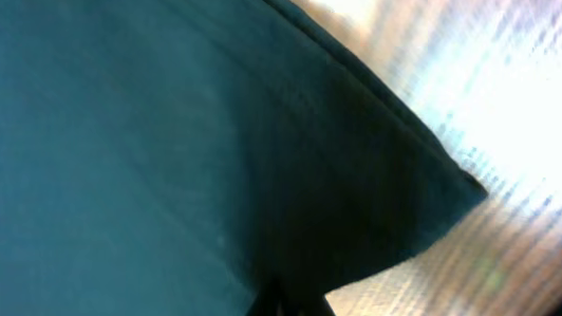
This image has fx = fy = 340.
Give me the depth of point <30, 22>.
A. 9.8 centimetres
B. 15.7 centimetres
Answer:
B.
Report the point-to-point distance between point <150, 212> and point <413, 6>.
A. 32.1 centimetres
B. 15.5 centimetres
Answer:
B.
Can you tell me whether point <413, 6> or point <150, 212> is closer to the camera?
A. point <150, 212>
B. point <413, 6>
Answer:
B.
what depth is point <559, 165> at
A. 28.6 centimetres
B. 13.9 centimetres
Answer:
B.
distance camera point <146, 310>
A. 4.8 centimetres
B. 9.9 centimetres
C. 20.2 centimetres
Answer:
C.
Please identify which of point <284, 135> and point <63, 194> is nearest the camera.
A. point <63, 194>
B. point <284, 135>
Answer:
B.
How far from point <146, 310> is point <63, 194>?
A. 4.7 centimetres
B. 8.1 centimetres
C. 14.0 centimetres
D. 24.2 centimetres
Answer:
B.
